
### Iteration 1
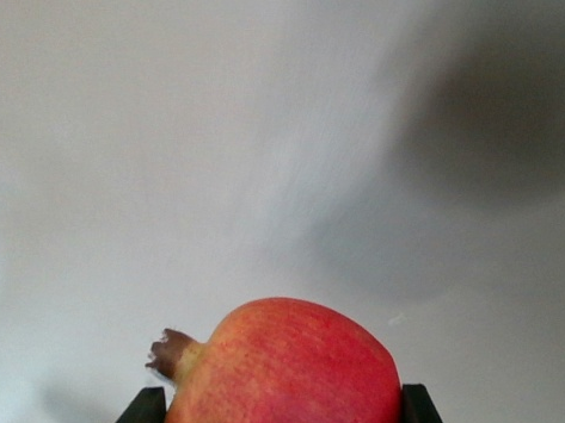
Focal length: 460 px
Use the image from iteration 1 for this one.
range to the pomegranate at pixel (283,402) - 12.0 centimetres

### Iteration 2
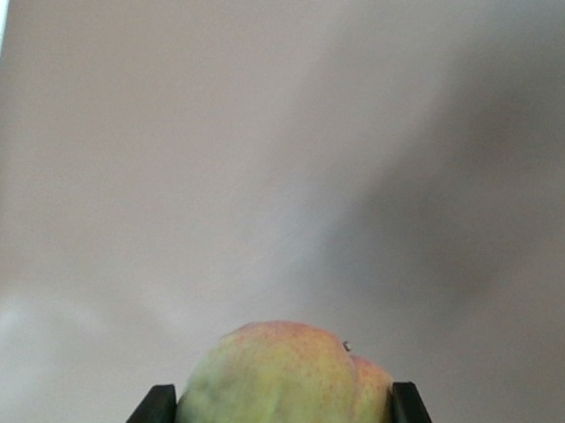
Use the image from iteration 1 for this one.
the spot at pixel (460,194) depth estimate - 20.4 centimetres

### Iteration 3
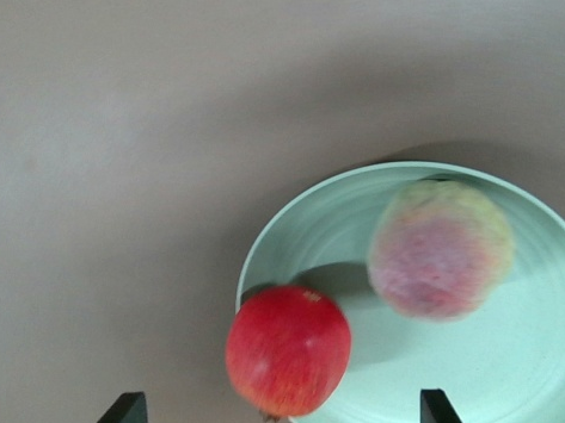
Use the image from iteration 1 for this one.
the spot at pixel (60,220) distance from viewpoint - 37.3 centimetres
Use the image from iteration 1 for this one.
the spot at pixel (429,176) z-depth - 20.6 centimetres
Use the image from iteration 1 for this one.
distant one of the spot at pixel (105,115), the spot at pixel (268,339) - the spot at pixel (105,115)
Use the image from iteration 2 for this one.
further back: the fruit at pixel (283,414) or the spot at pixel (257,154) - the spot at pixel (257,154)
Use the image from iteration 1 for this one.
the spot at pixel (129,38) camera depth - 23.6 centimetres
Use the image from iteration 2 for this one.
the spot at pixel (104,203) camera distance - 38.7 centimetres
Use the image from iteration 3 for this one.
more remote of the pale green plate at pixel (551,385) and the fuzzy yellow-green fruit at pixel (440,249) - the pale green plate
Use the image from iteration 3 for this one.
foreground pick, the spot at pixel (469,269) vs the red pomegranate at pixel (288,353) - the spot at pixel (469,269)
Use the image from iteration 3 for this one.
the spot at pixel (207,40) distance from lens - 29.1 centimetres
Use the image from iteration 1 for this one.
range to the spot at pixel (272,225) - 27.0 centimetres
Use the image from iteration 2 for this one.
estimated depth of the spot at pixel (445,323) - 30.3 centimetres
